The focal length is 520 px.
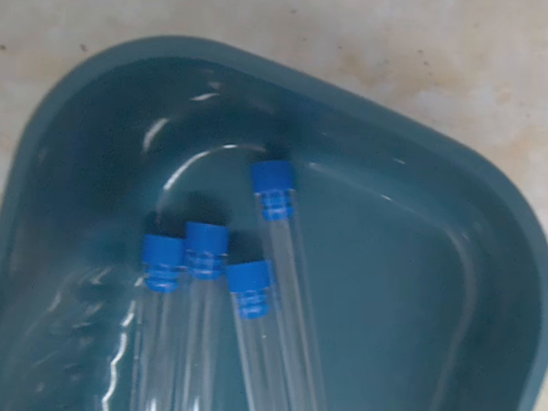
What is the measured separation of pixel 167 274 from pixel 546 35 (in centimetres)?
17.2

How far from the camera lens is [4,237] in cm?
16.5

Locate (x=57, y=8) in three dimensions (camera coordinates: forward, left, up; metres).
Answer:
(0.234, 0.076, 0.066)

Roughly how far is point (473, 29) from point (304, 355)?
0.454 feet

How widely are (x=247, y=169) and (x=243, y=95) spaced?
38mm

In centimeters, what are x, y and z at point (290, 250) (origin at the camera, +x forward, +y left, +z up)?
(20.6, -0.8, -1.7)

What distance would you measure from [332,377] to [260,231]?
6.1 centimetres

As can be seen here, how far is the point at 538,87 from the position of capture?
199mm

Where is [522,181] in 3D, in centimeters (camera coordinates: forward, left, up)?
(19.8, -10.1, 1.0)

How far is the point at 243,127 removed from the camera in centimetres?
21.0

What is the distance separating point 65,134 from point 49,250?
3.5cm

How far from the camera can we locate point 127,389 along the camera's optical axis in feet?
0.704

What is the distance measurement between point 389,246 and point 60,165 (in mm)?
112

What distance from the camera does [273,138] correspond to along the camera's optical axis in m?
0.210

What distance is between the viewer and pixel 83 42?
0.760ft

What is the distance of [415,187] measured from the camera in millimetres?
199

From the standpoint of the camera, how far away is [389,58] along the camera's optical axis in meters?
0.210

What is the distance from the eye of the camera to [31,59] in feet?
0.770
